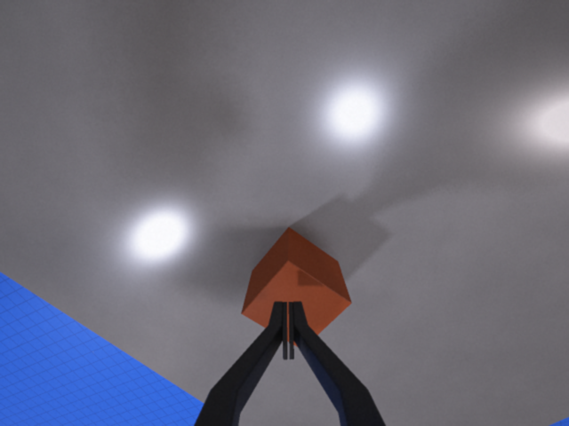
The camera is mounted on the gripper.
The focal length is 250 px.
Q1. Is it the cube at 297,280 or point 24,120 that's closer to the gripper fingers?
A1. My pick is the cube at 297,280.

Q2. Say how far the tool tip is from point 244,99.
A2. Point 244,99 is 13 cm away.

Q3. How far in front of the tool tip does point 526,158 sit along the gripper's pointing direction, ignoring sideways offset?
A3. 6 cm in the pointing direction.

